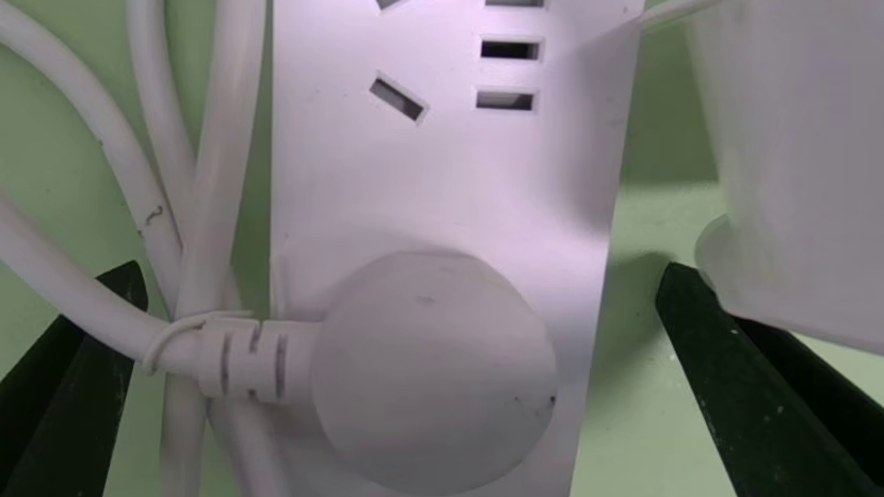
Question: Tell me if the plugged-in round plug would slide into a 0.53 inches opening without touching the sides.
(A) No
(B) Yes
Answer: (A) No

Question: Distance, the plugged-in round plug seen at (433,379) to the white plastic power strip seen at (457,32)?
(A) 1 inch
(B) 4 inches
(C) 2 inches
Answer: (C) 2 inches

